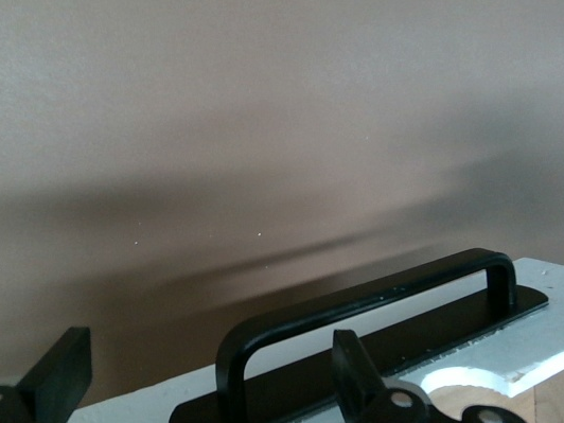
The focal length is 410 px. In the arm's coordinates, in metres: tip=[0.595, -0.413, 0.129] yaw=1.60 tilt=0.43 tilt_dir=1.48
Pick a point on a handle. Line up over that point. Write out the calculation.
Handle: pixel (262, 331)
Where the gripper would land: (142, 247)
Offset right in the picture ≈ 0.026 m
Offset up in the picture ≈ -0.006 m
Picture right, in the arm's axes = (cos(yaw), sin(yaw)) = (cos(1.60), sin(1.60)) = (-0.029, 1.000)
Picture up, in the arm's axes = (-sin(yaw), cos(yaw)) = (-1.000, -0.029)
Move = offset right * picture right + offset up * picture up = 0.026 * (-0.029, 1.000) + (-0.006) * (-1.000, -0.029) = (0.005, 0.026) m
Target = tip + move = (0.595, -0.413) + (0.005, 0.026) = (0.600, -0.387) m
Distance to move = sqrt(0.005^2 + 0.026^2) = 0.026 m
Lined up before moving (within 0.02 m)? 0.026 >= 0.02, so no
